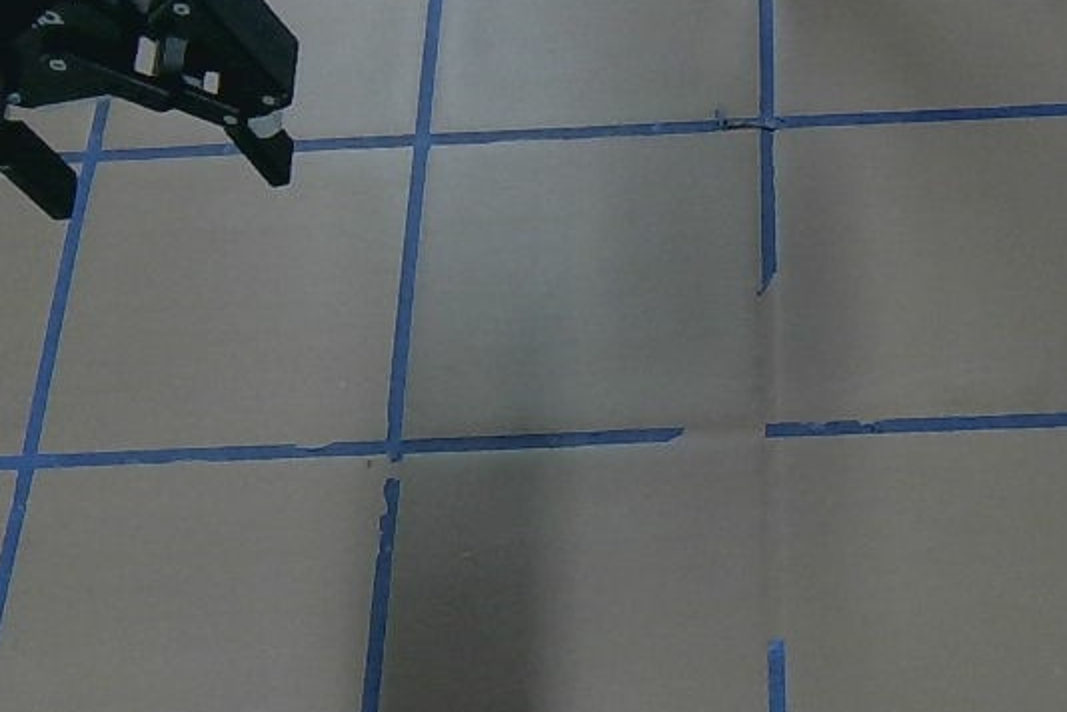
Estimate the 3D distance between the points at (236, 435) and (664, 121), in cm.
36.2
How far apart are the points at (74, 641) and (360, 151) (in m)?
0.382
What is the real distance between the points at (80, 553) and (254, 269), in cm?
22.0
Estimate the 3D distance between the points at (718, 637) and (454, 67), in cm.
47.4
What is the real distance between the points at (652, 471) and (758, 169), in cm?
23.6
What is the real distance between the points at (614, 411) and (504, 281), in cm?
12.5
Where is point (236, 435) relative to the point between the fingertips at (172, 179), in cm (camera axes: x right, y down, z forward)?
-10.4, 9.5, 35.8
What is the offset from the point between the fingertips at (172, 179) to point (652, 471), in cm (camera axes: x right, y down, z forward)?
16.7, 11.8, 32.9
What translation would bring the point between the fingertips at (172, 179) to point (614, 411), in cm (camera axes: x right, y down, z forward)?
14.1, 8.0, 35.3
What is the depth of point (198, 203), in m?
0.984
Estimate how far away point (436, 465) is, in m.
0.892
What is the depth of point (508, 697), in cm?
82.5
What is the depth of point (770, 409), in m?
0.892
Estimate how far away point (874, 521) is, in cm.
85.8
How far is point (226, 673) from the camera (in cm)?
83.7
